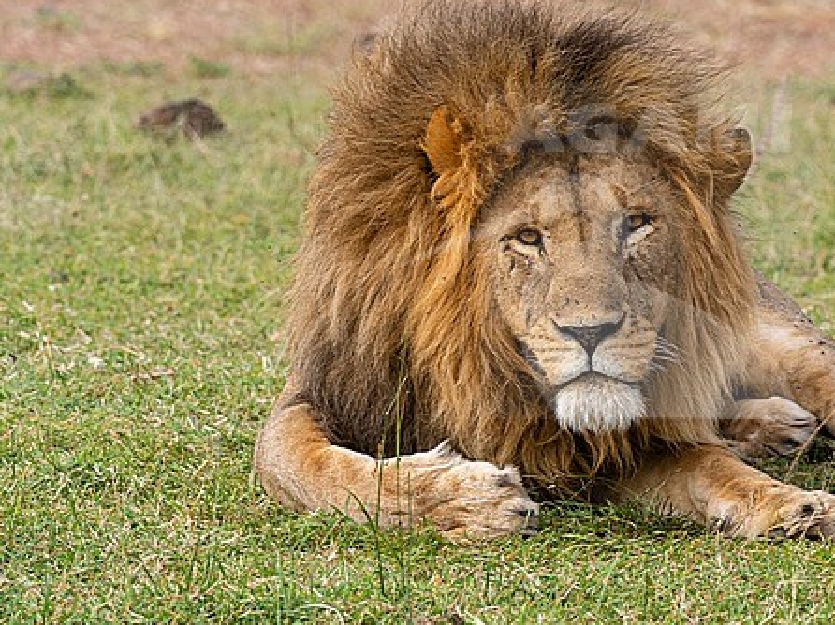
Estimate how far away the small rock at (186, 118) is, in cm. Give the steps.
Edge pixels: (138, 119), (226, 126)
True size ~ 39.4 cm
Size in pixels = sqrt((226 - 138)**2 + (126 - 119)**2) = 88 px
Focal length ~ 3800 px
Distance = focal length * true size / size in pixels = 3800 * 39.4 / 88 = 1701.4 cm
